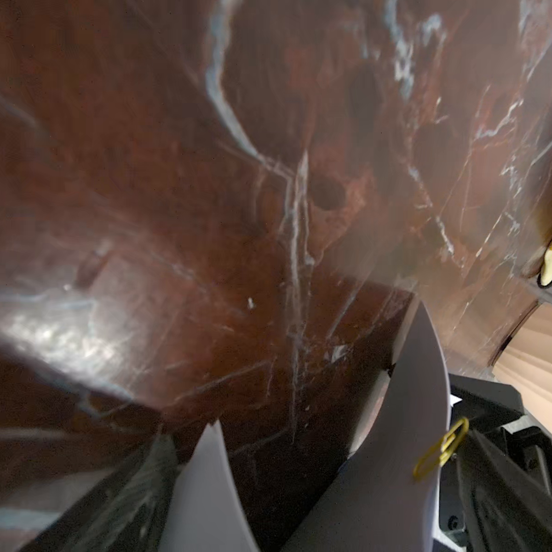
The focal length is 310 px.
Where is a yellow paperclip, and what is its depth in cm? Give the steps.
Location: (429, 466)
Endpoints: (415, 478), (468, 424)
Span in pixels = √((468 - 415)² + (478 - 424)²) = 76 px
Real span ≈ 2.6 cm
Depth = focal length · real span / span in pixels = 310 · 2.6 / 76 = 10.6 cm
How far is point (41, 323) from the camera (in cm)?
5.8
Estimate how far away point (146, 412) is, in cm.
8.7
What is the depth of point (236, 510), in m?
0.079
